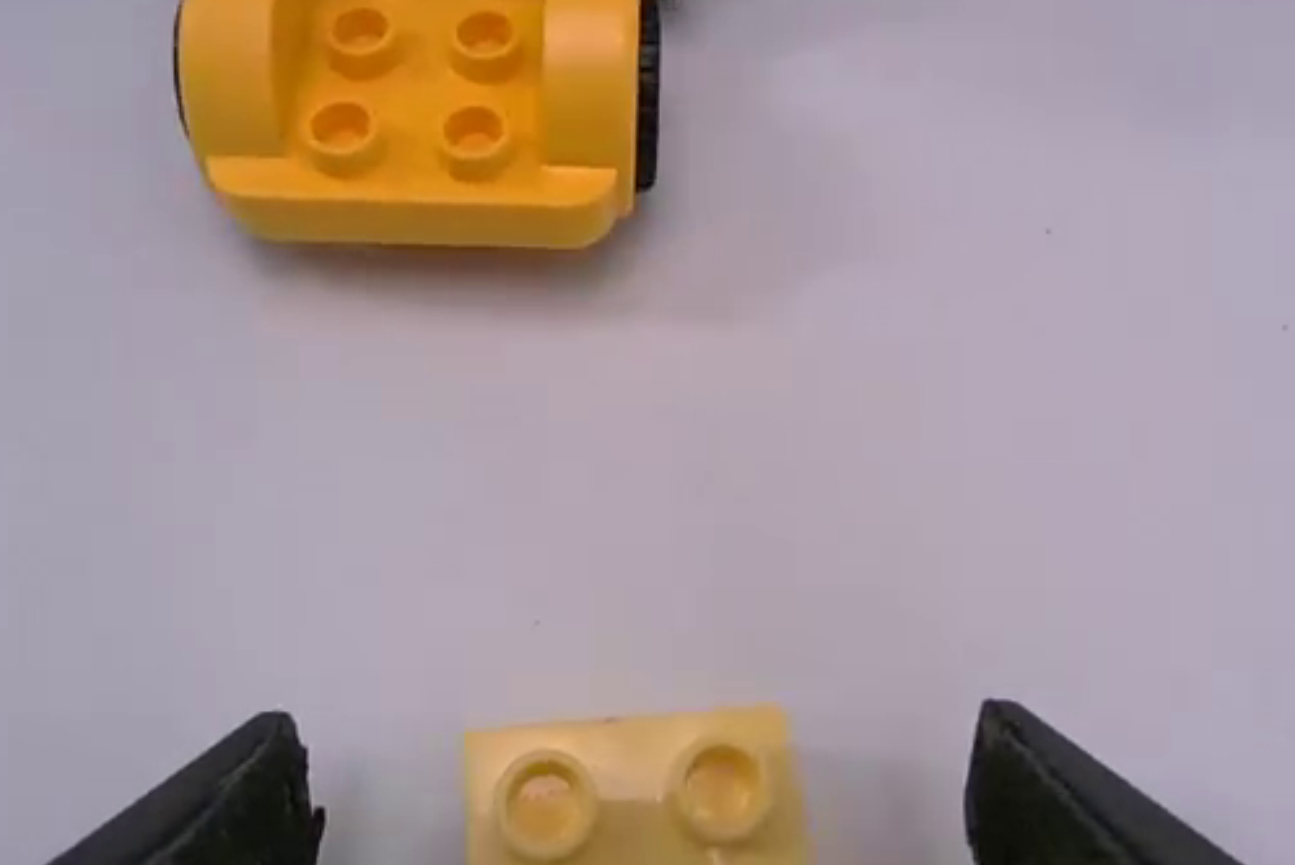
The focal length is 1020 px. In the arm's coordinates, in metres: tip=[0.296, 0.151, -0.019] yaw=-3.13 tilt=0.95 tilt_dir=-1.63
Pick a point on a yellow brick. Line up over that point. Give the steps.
Yellow brick: pixel (644, 861)
Where the gripper would land: (637, 770)
Error right in the picture ≈ 0.001 m
Error up in the picture ≈ -0.008 m
Picture right, in the arm's axes = (cos(yaw), sin(yaw)) = (cos(-3.13), sin(-3.13)) = (-1.000, -0.012)
Picture up, in the arm's axes = (-sin(yaw), cos(yaw)) = (0.012, -1.000)
Move = error right × picture right + error up × picture up = 0.001 × (-1.000, -0.012) + (-0.008) × (0.012, -1.000) = (-0.001, 0.008) m
Goal = tip + move = (0.296, 0.151) + (-0.001, 0.008) = (0.295, 0.159) m
Length of the move = √((-0.001)² + 0.008²) = 0.008 m
Already lined up (within 0.02 m)? 0.008 < 0.02, so yes
